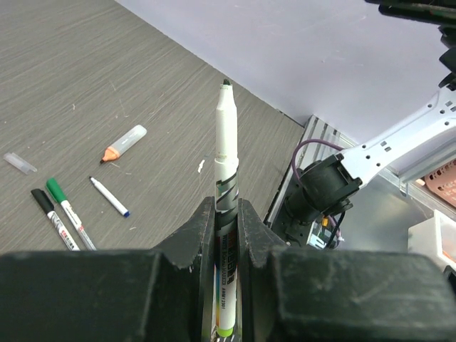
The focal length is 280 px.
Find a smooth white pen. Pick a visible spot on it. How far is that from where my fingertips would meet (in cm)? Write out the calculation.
Where the fingertips would meet: pixel (223, 204), depth ≈ 14.9 cm
Smooth white pen: pixel (97, 184), depth ≈ 42.6 cm
Forward = object depth − fingertip depth = 42.6 − 14.9 = 27.7 cm
Right of the fingertips ≈ -19.8 cm
Down from the fingertips ≈ 0.2 cm
Distance = √(forward² + right² + down²) = √(27.7² + (-19.8)² + 0.2²) = 34.0 cm
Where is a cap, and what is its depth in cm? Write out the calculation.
Location: (53, 187)
Edges: (48, 179), (62, 201)
Apparent size = √((62 − 48)² + (201 − 179)²) = 26 px
Real size ≈ 3.9 cm
Depth = focal length × real size / apparent size = 280 × 3.9 / 26 = 42.0 cm
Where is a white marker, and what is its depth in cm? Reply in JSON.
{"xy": [226, 162], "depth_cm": 11.0}
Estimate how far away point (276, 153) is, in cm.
62.1
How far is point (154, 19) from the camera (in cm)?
71.2
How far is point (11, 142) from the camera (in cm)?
41.5
